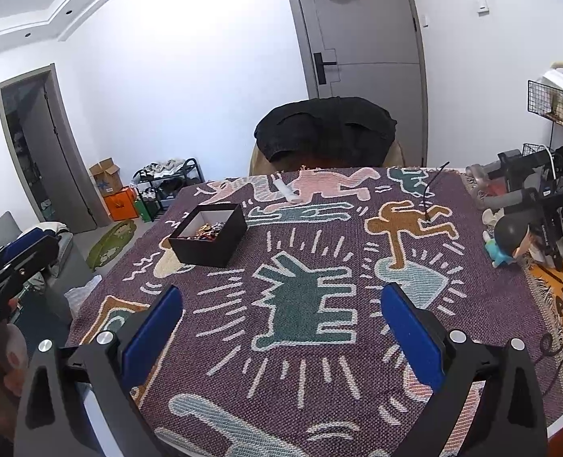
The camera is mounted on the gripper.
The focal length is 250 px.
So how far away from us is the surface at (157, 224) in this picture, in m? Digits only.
0.586
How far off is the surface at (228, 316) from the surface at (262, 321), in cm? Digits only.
5.0
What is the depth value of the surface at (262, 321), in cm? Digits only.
31.7
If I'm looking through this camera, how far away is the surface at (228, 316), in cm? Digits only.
32.8
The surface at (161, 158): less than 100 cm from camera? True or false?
false
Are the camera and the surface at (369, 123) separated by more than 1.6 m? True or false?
false
